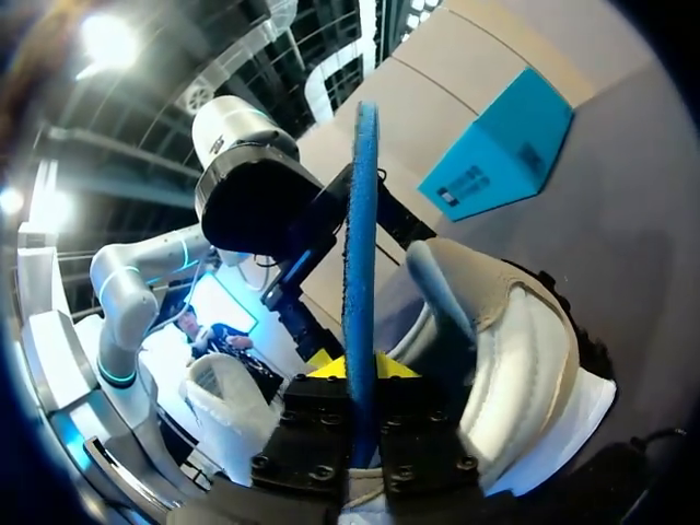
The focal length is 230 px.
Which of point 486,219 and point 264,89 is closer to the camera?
point 486,219

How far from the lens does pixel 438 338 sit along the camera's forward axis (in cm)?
10.8

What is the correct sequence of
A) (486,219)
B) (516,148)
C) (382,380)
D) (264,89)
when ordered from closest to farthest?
(382,380)
(516,148)
(486,219)
(264,89)

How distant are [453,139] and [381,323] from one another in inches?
66.37

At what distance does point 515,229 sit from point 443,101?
182.7cm

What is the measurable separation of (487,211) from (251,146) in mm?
441

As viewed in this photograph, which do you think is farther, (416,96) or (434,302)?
(416,96)

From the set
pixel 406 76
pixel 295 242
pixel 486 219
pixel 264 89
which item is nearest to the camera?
pixel 295 242

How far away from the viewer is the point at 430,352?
110mm

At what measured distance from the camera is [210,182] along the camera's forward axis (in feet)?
0.32

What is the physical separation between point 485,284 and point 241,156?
133mm

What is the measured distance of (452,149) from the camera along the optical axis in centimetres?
33.8

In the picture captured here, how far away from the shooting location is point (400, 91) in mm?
1476

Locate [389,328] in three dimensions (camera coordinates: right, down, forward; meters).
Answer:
(0.048, 0.117, 0.443)

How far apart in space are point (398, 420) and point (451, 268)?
0.196 feet

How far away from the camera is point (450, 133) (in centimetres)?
153.2

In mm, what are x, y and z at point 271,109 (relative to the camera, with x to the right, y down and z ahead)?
(-2219, -3765, 4156)

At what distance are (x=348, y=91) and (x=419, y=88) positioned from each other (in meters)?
4.59

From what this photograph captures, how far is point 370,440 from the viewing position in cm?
7.2

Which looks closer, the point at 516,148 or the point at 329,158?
the point at 516,148

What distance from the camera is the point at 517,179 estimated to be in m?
0.27

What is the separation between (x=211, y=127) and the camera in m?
0.17

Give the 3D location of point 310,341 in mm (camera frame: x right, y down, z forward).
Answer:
(-40, 52, 155)
